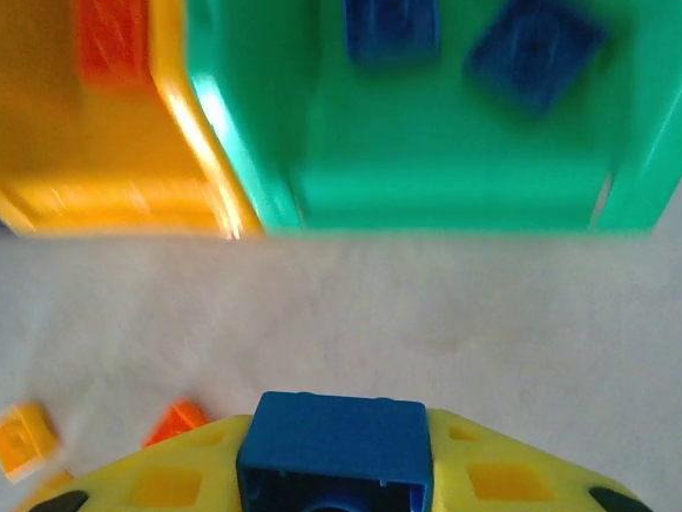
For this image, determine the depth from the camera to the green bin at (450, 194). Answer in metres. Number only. 0.139
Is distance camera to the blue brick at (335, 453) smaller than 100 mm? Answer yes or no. Yes.
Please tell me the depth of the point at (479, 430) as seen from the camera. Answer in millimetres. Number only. 82
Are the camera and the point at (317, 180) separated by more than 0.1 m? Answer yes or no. Yes.
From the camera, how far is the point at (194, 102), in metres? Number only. 0.123
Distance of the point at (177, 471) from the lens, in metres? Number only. 0.068
